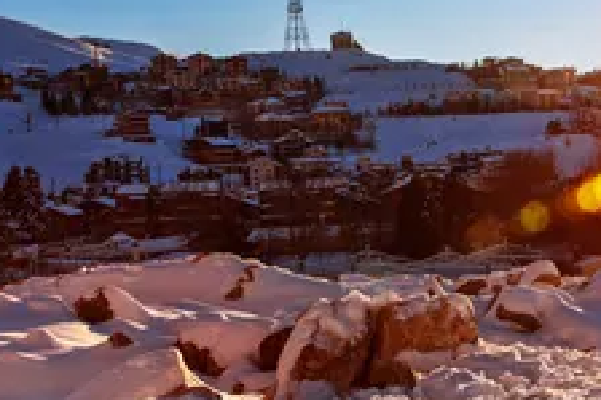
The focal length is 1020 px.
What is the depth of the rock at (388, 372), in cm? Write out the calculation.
Edges: (366, 376), (417, 376)
Actual size ≈ 37.3 cm
Size in the image = 417 - 366 = 51 px
Distance = focal length * actual size / size in the image = 1020 * 37.3 / 51 = 746.0 cm
